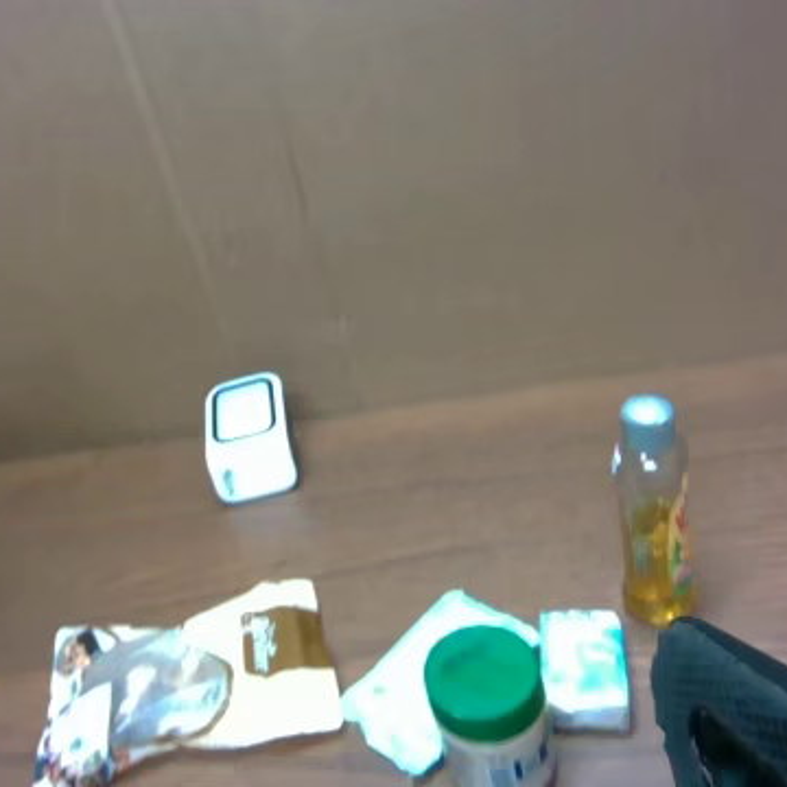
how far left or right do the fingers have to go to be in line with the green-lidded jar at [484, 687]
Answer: That's 9.1 cm right.
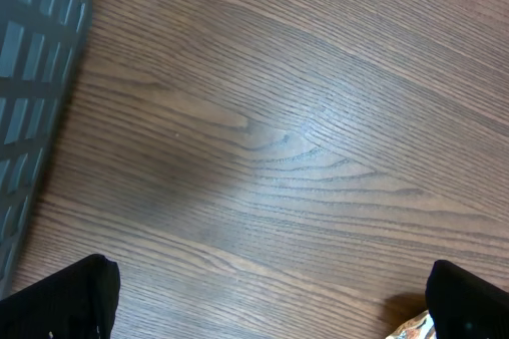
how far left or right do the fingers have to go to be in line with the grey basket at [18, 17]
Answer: That's 11.5 cm left.
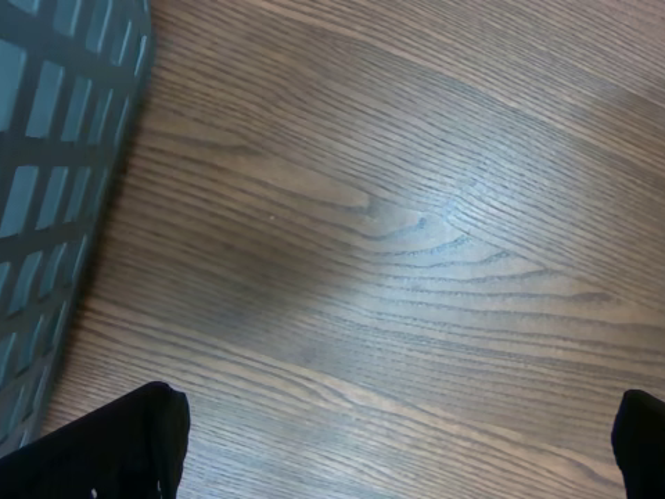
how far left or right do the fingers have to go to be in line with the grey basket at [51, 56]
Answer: That's 11.2 cm left.
